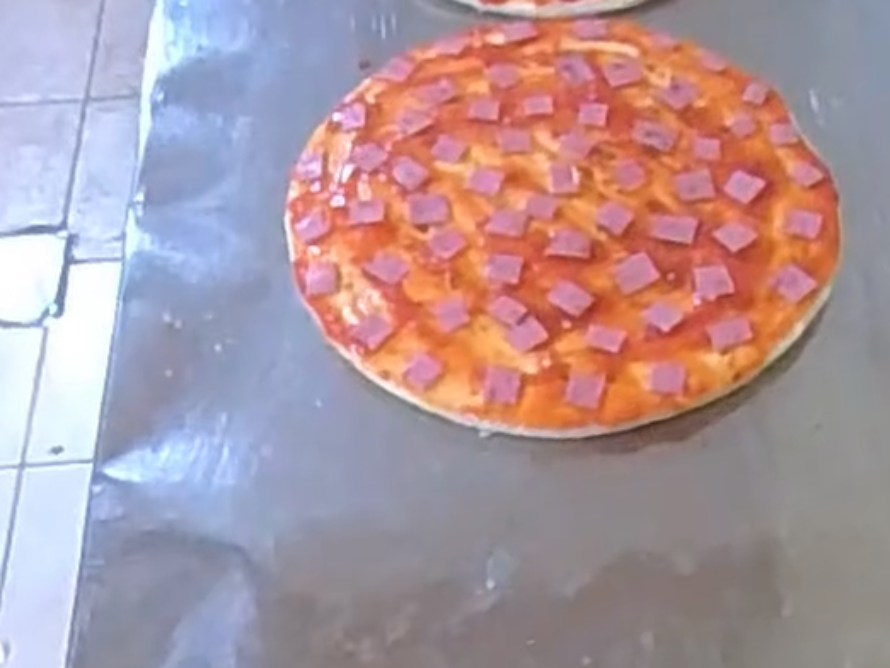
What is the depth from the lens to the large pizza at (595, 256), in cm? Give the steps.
Edges: (284, 232), (841, 232)
Physical size across the line of sight: about 29.5 cm
Apparent size = 841 - 284 = 557 px
Focal length: about 1210 px
Depth = focal length * physical size / apparent size = 1210 * 29.5 / 557 = 64.1 cm
